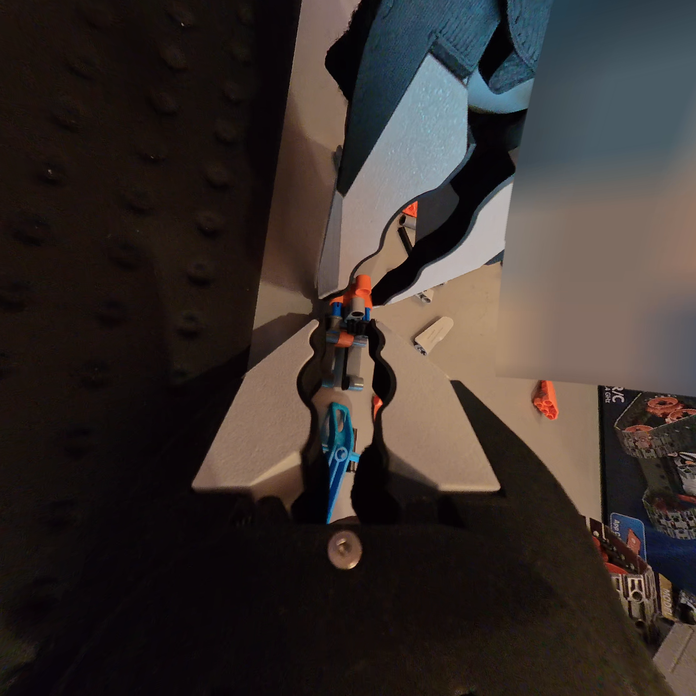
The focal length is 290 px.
### Camera distance of the spot at (307, 457)? Answer in cm.
About 7.0 centimetres.

### the depth at the spot at (201, 324)? Answer in cm.
About 11.6 centimetres.

### distance from camera to the spot at (419, 458)? Answer in cm.
About 6.9 centimetres.

### Give the depth of the spot at (411, 113) relative to the camera. Answer in cm.
About 7.8 centimetres.

